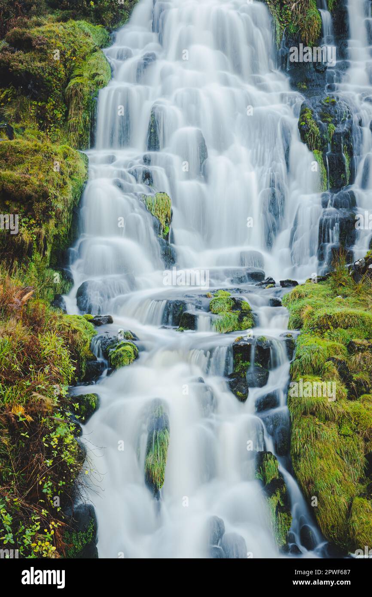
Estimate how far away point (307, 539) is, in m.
5.457
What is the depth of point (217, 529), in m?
5.500
